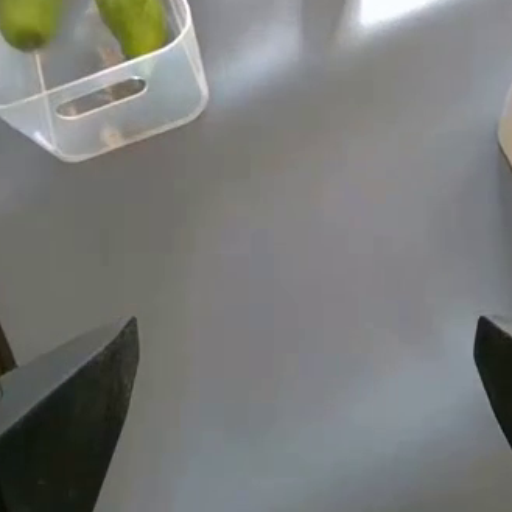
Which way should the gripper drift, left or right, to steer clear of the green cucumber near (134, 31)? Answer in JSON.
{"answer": "right"}
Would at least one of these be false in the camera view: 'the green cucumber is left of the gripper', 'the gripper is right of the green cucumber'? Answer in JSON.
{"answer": "no"}
